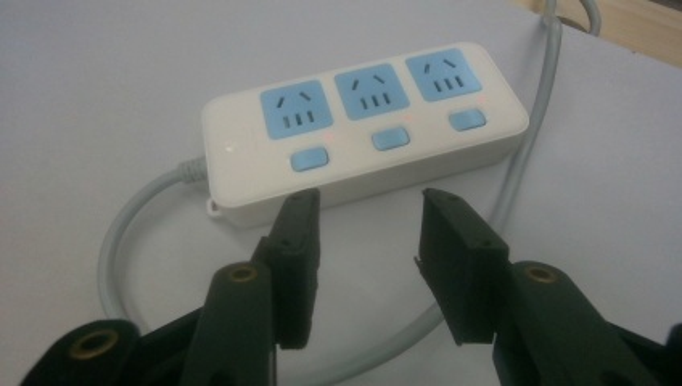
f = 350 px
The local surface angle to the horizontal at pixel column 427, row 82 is 1°.
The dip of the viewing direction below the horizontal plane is 64°.
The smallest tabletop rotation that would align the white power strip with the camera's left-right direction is 15°.
